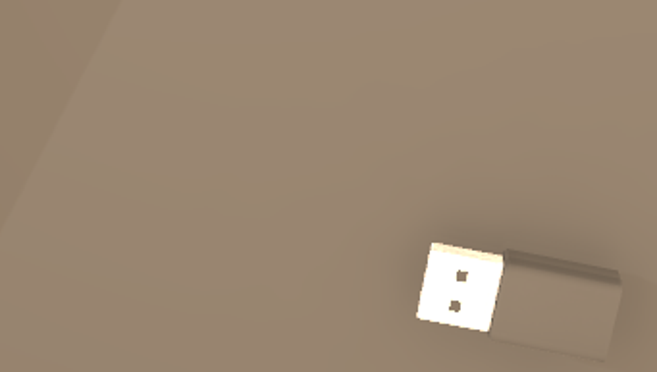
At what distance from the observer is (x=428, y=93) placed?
22.5 cm

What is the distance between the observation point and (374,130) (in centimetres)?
22.7

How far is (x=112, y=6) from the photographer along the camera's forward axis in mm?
226

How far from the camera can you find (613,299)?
0.221m

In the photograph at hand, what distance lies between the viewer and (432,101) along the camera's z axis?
225 millimetres

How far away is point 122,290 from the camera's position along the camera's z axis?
0.239 m

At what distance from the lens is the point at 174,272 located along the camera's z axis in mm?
237

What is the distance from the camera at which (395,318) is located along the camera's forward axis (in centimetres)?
23.6

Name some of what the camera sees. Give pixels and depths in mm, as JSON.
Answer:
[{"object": "plug", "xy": [523, 299], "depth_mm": 222}, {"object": "tray", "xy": [374, 20], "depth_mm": 223}]
